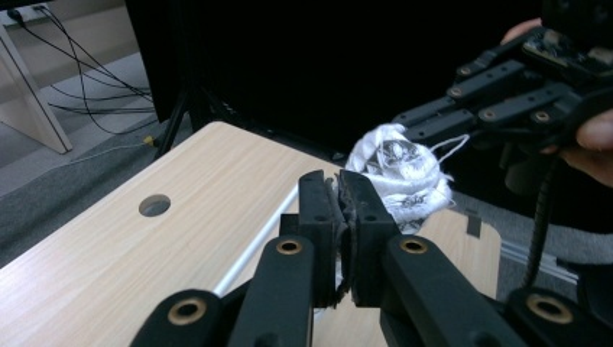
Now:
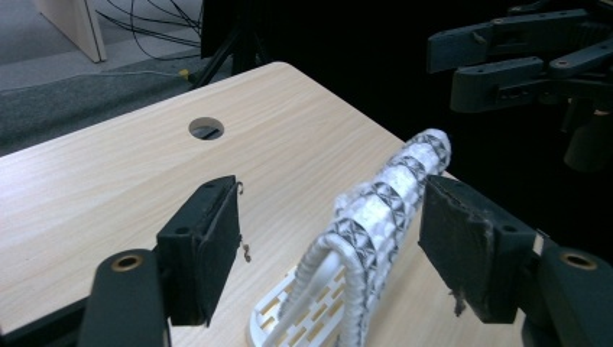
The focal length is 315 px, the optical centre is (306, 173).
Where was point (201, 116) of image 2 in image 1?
[149, 195]
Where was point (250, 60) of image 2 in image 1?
[206, 112]
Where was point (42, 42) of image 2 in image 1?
[8, 149]
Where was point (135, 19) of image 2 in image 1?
[90, 102]
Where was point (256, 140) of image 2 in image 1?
[200, 203]
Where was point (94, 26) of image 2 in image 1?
[52, 120]
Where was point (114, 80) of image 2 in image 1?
[84, 165]
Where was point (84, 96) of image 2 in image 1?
[58, 188]
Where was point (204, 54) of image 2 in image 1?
[161, 118]
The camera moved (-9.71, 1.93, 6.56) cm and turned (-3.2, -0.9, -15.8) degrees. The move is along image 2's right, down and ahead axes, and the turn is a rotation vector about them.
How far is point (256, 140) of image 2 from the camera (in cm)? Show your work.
In image 1: (200, 203)
Lens distortion: small
Without the rotation = (200, 203) rotated by (3.2, 0.9, 15.8) degrees = (204, 156)
Disparity in x = 204 - 256 = -52 px
Pixels from centre = 204 - 306 = -102 px
Depth = (focal length * move right - pixels from centre * move ahead) / disparity = (315 * (-9.71) - (-102) * 6.56) / (-52) = (-3058.65 - (-669.12)) / (-52) = -2389.53 / (-52) = 46.0 cm
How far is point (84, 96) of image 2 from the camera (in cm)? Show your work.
In image 1: (58, 188)
Lens distortion: small
Without the rotation = (58, 188) rotated by (3.2, 0.9, 15.8) degrees = (72, 104)
Disparity in x = 72 - 84 = -12 px
Pixels from centre = 72 - 306 = -234 px
Depth = (focal length * move right - pixels from centre * move ahead) / disparity = (315 * (-9.71) - (-234) * 6.56) / (-12) = (-3058.65 - (-1535.04)) / (-12) = -1523.61 / (-12) = 127.0 cm
